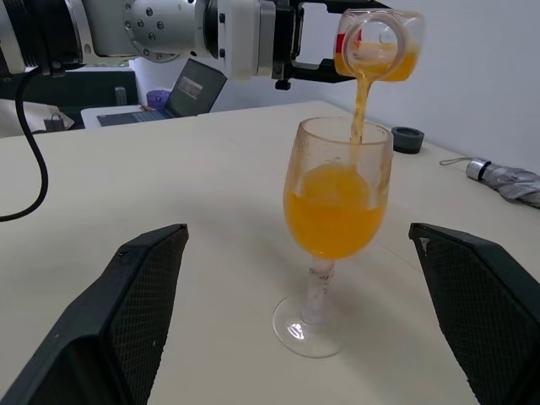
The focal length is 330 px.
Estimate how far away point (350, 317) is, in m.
0.283
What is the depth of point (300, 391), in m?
0.226
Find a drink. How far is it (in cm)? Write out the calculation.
Location: (332, 219)
Edge pixels: (294, 235), (369, 188)
Span in the image = sqrt((369 - 294)^2 + (235 - 188)^2) = 89 px
Physical span: about 5.6 cm
Depth = focal length * physical span / span in the image = 330 * 5.6 / 89 = 20.8 cm
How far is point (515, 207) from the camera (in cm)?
47.1
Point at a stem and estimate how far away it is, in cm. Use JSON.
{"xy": [321, 270], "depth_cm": 24.5}
